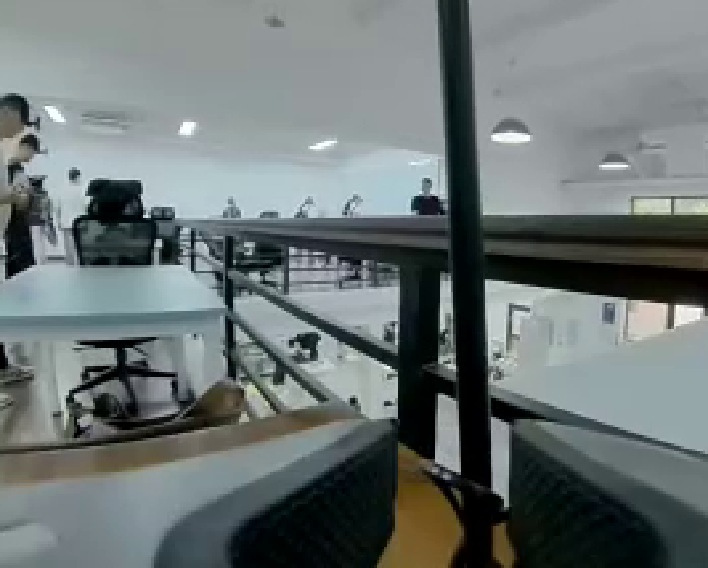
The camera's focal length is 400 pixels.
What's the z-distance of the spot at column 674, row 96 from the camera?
Roughly 394.6 centimetres.
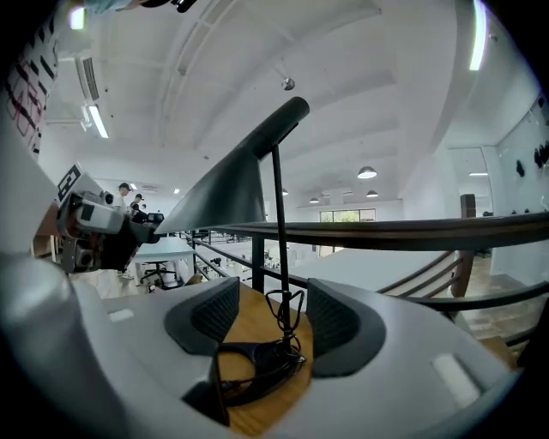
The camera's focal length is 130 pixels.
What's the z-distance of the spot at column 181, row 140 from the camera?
Roughly 328.7 centimetres.
